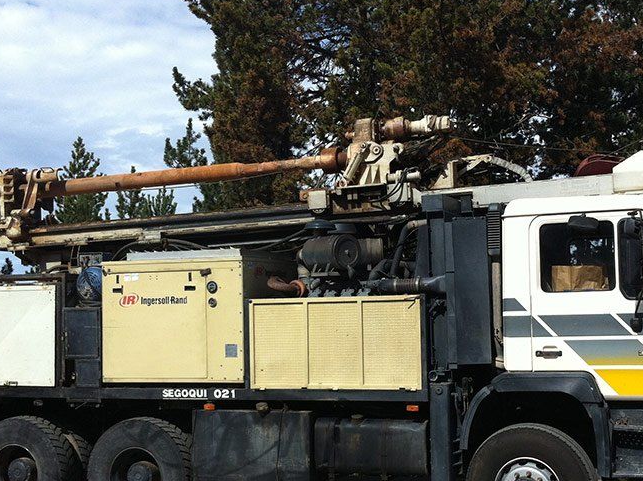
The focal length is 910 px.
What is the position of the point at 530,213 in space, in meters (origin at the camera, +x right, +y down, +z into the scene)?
(1.88, -0.24, 8.11)

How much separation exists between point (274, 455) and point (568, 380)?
291 centimetres

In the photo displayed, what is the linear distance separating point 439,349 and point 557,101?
444 inches

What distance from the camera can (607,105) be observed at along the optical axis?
1854cm

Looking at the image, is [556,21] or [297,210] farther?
[556,21]

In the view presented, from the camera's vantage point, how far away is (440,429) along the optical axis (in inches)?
317

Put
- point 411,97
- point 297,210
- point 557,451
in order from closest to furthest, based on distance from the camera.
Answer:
1. point 557,451
2. point 297,210
3. point 411,97

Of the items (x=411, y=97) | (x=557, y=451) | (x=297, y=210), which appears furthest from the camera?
(x=411, y=97)

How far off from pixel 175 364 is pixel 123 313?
80 cm

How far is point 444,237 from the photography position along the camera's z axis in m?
8.33

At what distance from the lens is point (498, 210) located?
836cm

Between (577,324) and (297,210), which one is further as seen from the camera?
(297,210)

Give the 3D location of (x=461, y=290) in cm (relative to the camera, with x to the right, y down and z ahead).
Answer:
(127, 45, 818)

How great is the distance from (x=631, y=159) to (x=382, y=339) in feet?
9.20

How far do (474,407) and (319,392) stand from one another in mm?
1543

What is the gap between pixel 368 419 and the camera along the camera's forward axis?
8.57m

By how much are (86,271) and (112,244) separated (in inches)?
22.6

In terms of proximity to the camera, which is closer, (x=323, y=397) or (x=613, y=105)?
(x=323, y=397)

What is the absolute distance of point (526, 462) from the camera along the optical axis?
7736 millimetres

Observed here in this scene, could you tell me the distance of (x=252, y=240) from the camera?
9686mm

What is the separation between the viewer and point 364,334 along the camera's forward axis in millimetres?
8461

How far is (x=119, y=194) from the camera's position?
22934mm

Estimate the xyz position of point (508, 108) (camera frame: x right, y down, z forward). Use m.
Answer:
(3.55, -2.50, 17.19)
